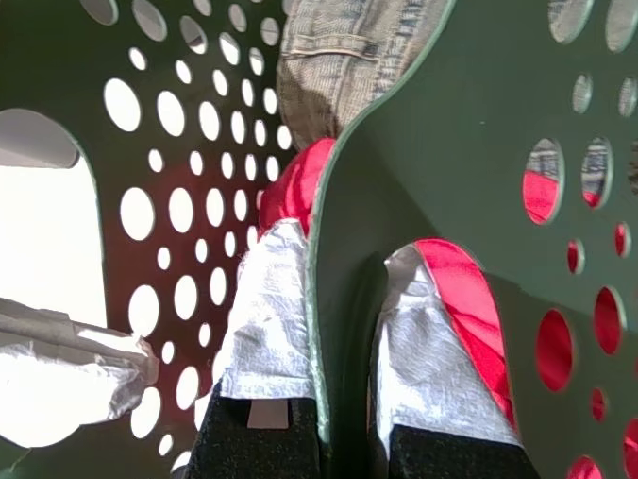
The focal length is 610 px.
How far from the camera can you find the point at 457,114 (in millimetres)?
115

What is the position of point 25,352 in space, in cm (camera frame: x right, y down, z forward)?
(-7.7, 3.0, 15.2)

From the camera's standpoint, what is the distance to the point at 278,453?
7.7 cm

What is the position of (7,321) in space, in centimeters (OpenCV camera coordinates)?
(-8.5, 2.2, 15.8)

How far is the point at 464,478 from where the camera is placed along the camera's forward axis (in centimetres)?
7.4

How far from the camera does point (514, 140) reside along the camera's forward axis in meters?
0.129

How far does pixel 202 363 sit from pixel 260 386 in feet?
0.502

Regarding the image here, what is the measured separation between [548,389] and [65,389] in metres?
0.121

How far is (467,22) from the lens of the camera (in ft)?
0.370

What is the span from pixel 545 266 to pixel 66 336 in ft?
0.408

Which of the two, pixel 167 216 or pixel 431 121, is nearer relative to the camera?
pixel 431 121

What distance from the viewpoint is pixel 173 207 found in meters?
0.224

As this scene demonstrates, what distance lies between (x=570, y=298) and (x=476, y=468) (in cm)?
8.2

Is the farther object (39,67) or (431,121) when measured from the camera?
(39,67)

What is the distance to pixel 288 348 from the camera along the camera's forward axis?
94 mm

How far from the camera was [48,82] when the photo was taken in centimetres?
18.3

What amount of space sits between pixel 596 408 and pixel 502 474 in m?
0.095

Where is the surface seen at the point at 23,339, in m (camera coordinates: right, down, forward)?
(-0.078, 0.026, 0.154)

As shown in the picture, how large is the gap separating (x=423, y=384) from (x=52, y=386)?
11.0cm

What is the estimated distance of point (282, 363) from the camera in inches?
3.59
